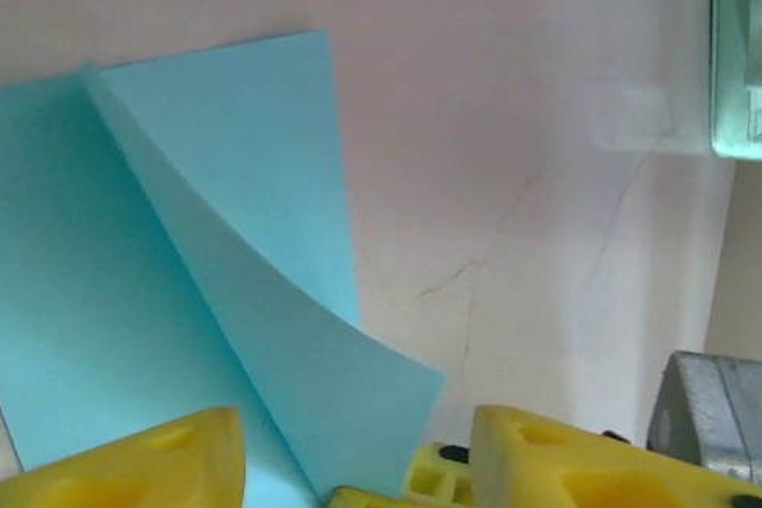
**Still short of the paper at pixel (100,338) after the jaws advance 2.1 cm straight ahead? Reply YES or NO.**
YES.

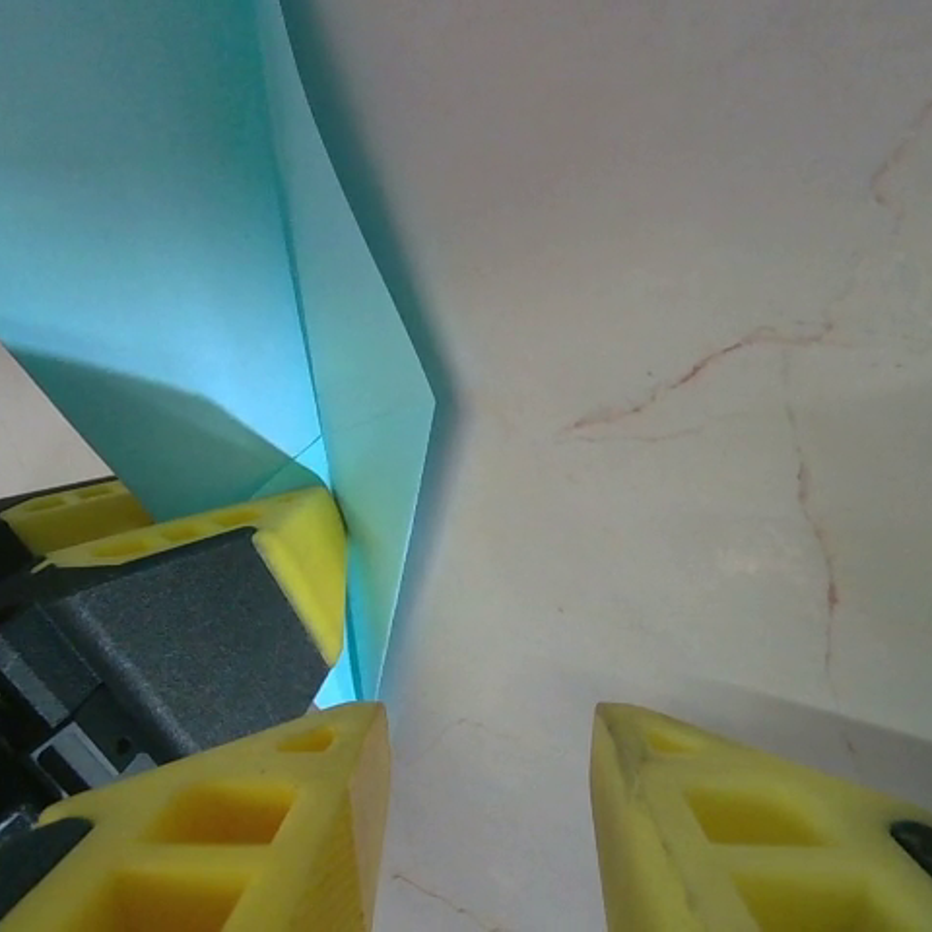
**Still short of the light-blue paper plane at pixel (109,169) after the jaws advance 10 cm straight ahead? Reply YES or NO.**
NO.

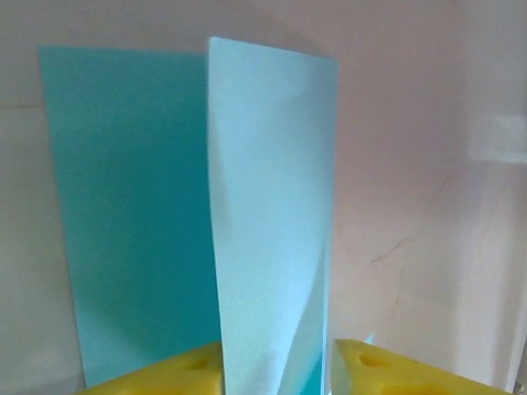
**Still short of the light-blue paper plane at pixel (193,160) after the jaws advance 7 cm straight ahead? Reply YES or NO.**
NO.

